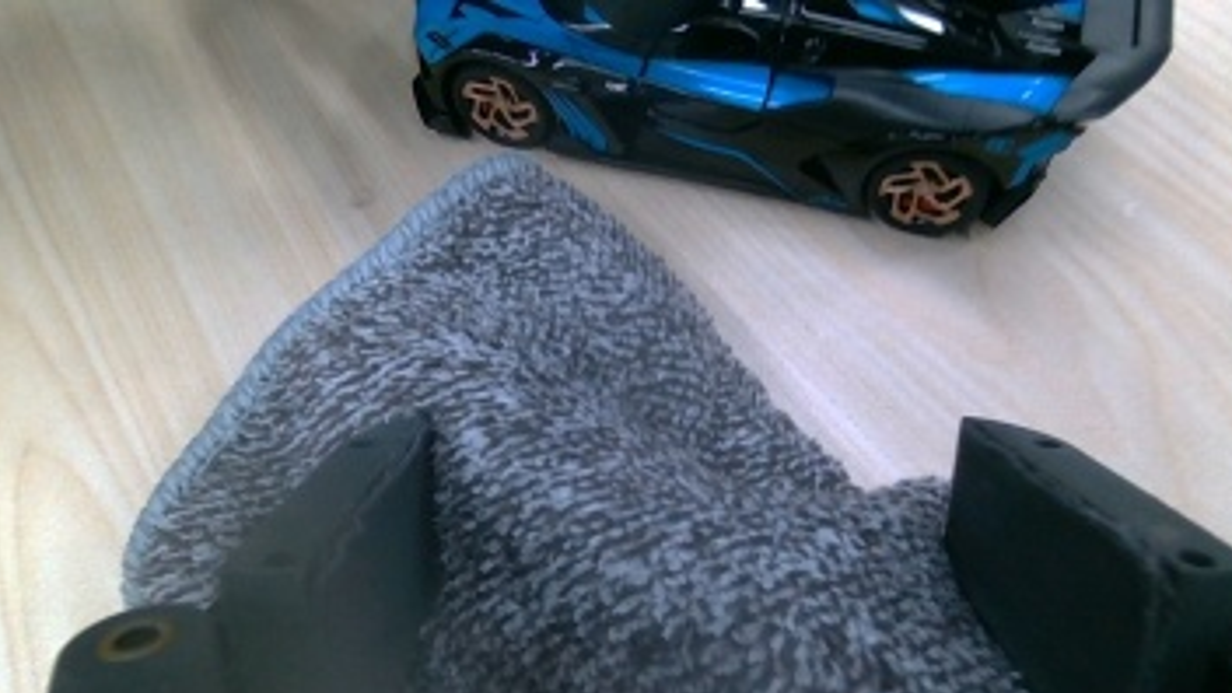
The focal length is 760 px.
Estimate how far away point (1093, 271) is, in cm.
14.8
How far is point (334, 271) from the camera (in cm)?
16.1
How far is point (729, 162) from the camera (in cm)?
15.4
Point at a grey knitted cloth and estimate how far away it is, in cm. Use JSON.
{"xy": [715, 673], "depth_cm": 7.9}
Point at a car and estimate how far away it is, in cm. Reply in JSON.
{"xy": [890, 110], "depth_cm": 13.6}
